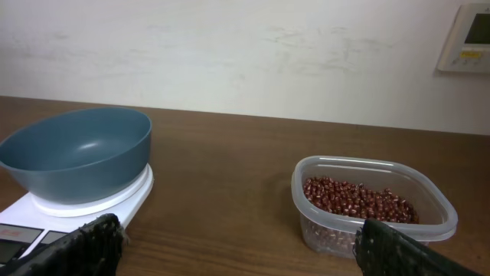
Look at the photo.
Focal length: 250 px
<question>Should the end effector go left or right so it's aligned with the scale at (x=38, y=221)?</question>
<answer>Easy: left.</answer>
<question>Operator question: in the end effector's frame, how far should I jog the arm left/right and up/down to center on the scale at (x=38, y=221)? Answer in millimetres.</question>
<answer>Aligning the claw with the scale at (x=38, y=221) in gripper coordinates takes 242 millimetres to the left and 139 millimetres down.</answer>
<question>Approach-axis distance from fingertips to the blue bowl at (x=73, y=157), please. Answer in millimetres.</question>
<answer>Approximately 248 millimetres.</answer>
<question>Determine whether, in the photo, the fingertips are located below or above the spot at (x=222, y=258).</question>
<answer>In the photo, the fingertips are above the spot at (x=222, y=258).</answer>
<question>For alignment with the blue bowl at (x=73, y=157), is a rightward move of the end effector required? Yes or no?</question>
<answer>no</answer>
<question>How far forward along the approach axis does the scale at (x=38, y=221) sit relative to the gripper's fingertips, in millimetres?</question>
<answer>150 millimetres or so.</answer>
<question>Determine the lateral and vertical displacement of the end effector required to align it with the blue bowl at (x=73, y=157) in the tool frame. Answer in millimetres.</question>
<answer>The gripper should go 254 millimetres to the left and 109 millimetres down.</answer>
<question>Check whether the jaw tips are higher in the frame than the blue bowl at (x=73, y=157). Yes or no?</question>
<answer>No.</answer>
